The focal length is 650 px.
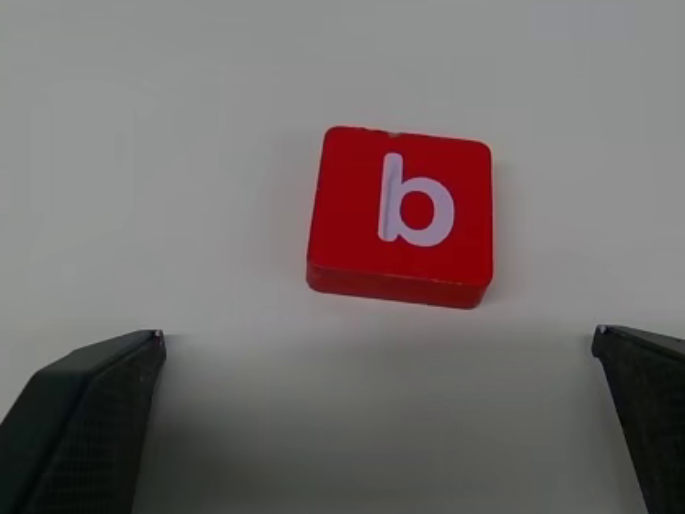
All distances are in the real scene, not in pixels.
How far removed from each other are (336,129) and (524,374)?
51 mm

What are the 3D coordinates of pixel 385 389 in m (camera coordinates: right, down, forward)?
(0.007, 0.021, 0.103)

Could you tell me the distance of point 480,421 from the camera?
10.2cm

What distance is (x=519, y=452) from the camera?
0.099 m

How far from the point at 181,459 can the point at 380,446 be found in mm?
30

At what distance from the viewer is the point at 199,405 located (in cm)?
9.8

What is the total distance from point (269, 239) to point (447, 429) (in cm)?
4.4

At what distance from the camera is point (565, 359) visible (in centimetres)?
10.7

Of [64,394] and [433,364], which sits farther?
[433,364]

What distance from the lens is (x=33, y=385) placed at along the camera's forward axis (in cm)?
7.1

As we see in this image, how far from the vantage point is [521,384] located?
0.344 feet

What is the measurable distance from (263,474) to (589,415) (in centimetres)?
5.3

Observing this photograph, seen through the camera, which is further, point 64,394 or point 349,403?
point 349,403

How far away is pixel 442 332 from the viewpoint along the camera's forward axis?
10.8 centimetres

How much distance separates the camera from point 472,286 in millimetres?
100

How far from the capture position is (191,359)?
4.00 inches

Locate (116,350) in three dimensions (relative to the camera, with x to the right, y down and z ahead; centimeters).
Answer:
(-3.0, 1.2, 8.4)

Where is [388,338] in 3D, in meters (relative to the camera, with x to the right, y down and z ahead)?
(0.008, 0.014, 0.107)

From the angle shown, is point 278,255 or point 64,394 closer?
point 64,394

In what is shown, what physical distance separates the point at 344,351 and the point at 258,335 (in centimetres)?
1.4
